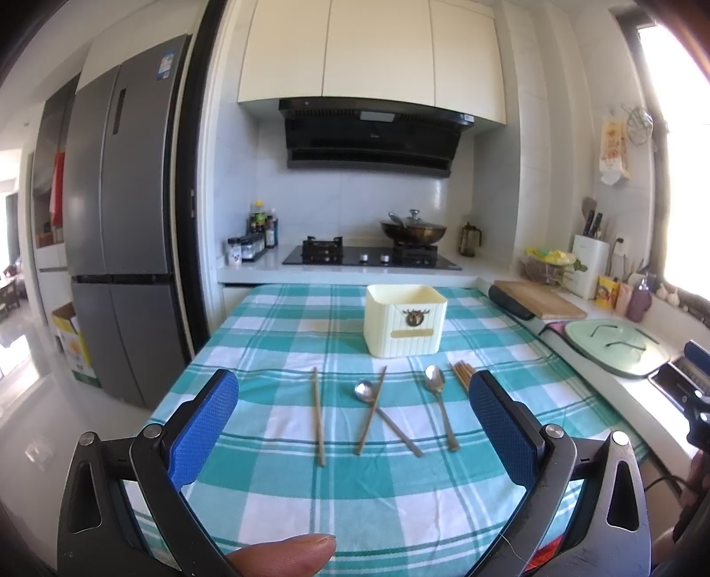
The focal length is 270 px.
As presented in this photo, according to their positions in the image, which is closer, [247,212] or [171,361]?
[171,361]

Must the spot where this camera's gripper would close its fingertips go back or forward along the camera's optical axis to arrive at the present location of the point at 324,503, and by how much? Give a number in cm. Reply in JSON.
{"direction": "forward", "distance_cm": 12.0}

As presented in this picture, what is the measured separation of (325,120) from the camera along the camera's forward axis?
1.110 m

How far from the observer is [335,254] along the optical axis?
1.214 metres

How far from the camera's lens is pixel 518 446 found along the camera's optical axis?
0.066 meters

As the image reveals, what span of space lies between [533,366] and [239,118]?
1.416 m

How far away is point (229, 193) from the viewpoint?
1028 millimetres

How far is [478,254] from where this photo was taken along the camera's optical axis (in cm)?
142.6

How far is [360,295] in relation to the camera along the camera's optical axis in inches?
36.45

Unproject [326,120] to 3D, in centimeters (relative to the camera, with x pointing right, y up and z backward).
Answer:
(-12.4, 82.3, -111.1)

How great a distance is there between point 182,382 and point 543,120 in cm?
164.1

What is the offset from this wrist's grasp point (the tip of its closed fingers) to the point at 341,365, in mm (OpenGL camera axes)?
(-22, -110, -406)

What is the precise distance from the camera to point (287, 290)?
0.935 meters

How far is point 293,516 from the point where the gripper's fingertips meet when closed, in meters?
0.246

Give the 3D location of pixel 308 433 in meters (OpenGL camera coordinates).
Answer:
(-0.065, -0.205, -0.363)

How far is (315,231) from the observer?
4.925 feet

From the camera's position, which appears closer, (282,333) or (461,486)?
(461,486)

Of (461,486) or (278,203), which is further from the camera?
(278,203)

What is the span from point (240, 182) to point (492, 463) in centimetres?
135.0

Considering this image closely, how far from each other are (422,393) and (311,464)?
0.239 m

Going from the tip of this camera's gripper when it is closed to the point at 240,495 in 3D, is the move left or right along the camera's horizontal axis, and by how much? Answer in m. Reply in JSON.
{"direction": "left", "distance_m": 0.135}

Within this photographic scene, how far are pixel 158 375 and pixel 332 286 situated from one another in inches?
38.14

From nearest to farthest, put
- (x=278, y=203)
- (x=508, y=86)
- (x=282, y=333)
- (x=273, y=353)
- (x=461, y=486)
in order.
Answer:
(x=461, y=486)
(x=273, y=353)
(x=282, y=333)
(x=508, y=86)
(x=278, y=203)

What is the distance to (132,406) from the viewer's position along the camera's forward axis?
44.42 inches

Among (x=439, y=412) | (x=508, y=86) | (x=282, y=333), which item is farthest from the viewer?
(x=508, y=86)

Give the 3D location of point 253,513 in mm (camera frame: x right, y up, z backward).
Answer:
(-113, -251, -222)

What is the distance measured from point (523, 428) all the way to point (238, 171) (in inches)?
52.26
